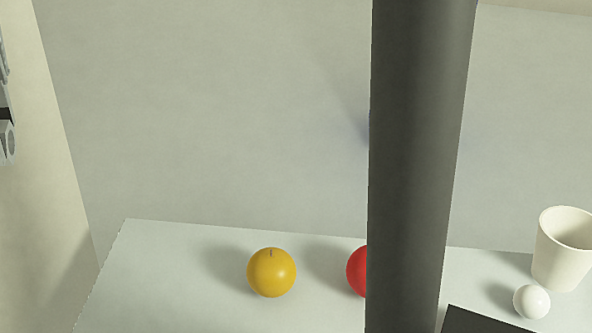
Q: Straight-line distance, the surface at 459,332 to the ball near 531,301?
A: 9.3 centimetres.
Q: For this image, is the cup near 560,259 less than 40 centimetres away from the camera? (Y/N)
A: N.
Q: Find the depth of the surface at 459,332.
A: 65.3 centimetres.
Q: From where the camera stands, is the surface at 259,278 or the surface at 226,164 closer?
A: The surface at 259,278.
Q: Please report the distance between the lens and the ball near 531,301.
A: 67.4 centimetres.
